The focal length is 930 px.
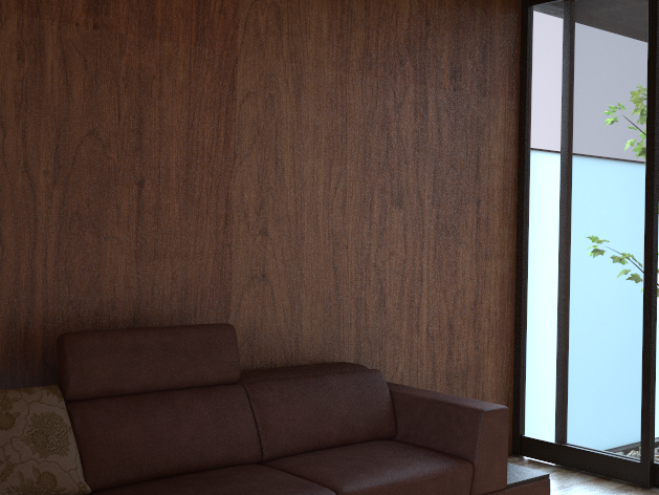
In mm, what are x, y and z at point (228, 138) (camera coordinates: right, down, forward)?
(-378, -409, 3513)

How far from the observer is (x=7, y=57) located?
298cm

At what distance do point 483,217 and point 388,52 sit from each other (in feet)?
3.12

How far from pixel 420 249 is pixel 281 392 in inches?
45.0

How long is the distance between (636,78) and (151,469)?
2.67 meters

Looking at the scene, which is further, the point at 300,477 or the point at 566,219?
the point at 566,219

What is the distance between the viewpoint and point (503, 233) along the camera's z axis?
453cm

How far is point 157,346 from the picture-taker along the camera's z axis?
3.10 metres

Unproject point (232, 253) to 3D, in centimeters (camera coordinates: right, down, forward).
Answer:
(-37, 2, 354)

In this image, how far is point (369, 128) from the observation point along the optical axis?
3956mm

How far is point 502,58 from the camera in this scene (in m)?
4.49

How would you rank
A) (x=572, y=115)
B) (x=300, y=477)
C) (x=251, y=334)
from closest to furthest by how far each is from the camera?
1. (x=300, y=477)
2. (x=251, y=334)
3. (x=572, y=115)

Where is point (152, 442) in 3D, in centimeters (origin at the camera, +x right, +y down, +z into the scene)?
(-55, 60, 295)

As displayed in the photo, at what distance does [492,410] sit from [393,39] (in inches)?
66.2

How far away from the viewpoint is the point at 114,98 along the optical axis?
3.22 meters

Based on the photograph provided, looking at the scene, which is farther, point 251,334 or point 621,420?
point 621,420

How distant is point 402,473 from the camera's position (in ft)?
10.1

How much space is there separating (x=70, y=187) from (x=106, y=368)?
0.62 metres

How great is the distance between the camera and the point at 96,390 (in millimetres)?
2945

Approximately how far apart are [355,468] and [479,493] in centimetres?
50

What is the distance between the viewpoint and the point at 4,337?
119 inches

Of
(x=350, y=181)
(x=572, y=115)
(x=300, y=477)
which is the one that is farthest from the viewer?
(x=572, y=115)
